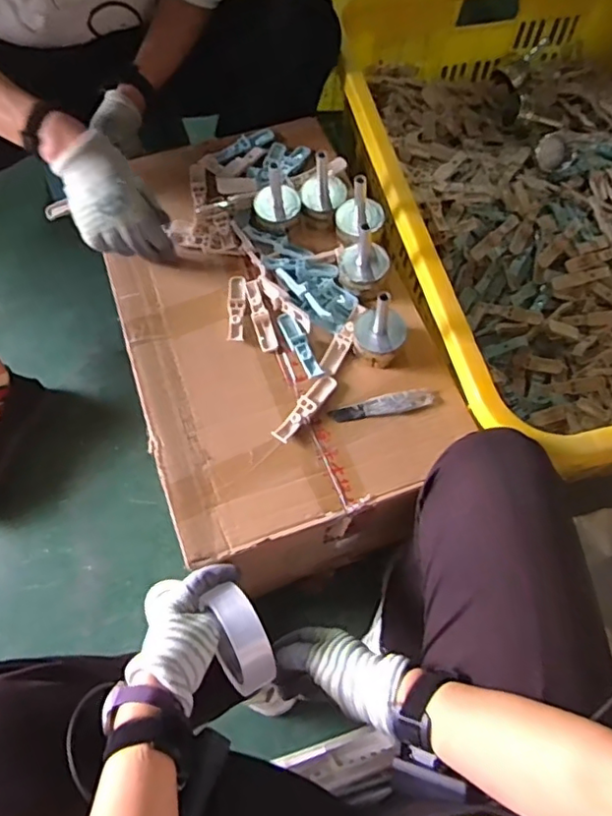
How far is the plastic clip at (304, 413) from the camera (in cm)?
67.1
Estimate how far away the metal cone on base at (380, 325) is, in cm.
66.6
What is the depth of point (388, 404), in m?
0.677
